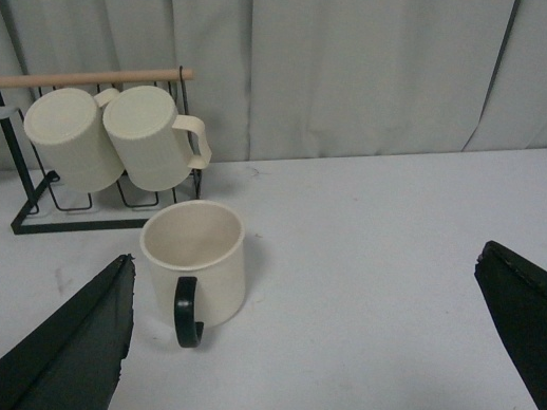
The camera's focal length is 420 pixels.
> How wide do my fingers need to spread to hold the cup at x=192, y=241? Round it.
3 inches
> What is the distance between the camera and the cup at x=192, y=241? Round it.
17 inches
